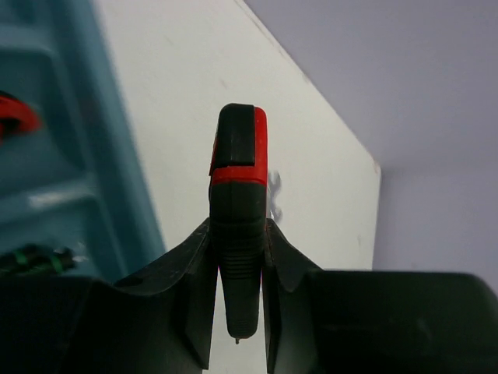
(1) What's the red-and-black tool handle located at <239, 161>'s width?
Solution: approx. 2.0 centimeters
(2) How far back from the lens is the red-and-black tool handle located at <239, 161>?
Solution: approx. 10.3 centimeters
